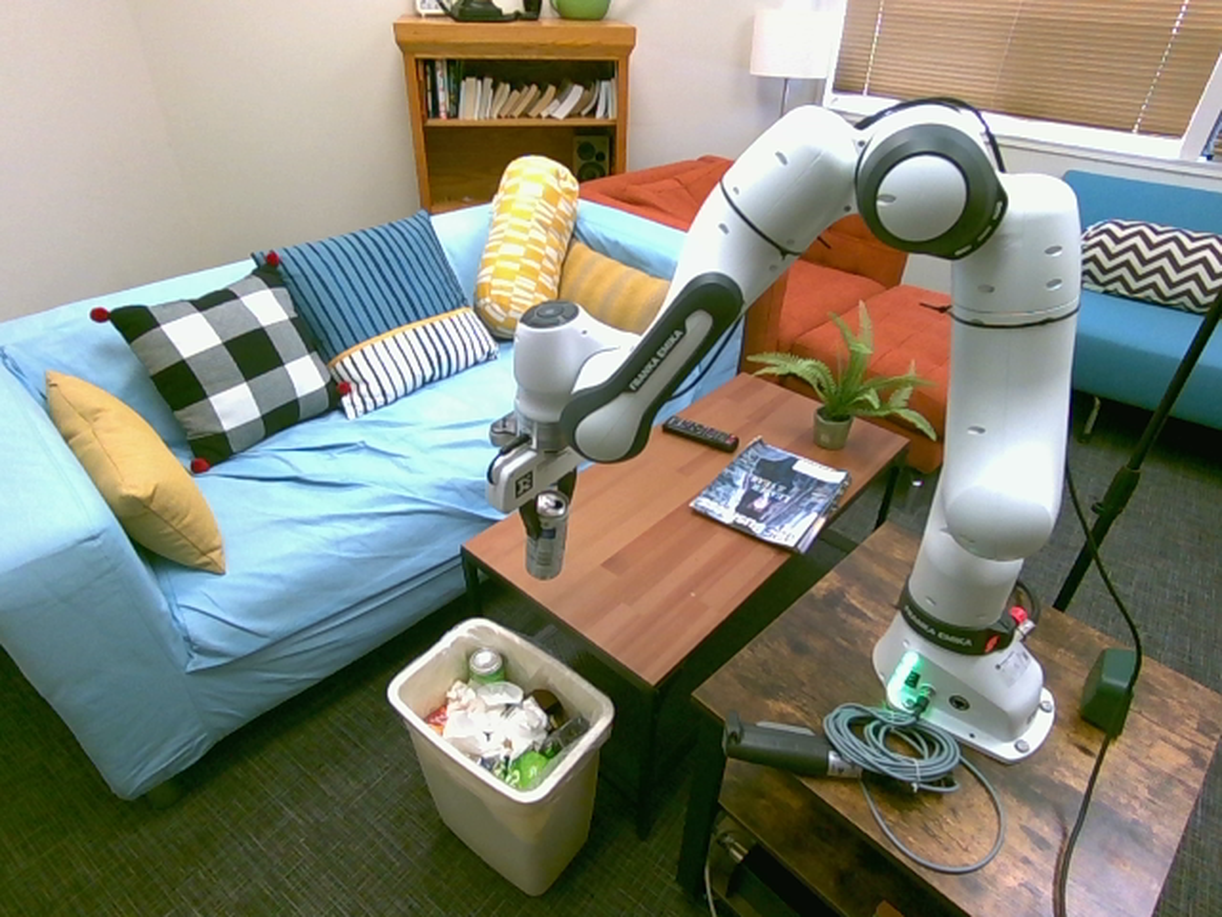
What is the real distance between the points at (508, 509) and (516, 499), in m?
0.016
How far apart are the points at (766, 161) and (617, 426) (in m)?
0.298
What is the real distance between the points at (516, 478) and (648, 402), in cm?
23.3
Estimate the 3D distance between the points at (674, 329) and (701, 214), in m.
0.119
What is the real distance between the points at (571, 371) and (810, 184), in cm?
33.8
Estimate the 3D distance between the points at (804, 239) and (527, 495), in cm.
46.9
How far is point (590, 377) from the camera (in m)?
0.856
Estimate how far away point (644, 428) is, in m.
0.824
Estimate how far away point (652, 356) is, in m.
0.778
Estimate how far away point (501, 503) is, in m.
0.966
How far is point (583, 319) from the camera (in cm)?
88.1
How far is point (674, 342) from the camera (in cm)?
76.8
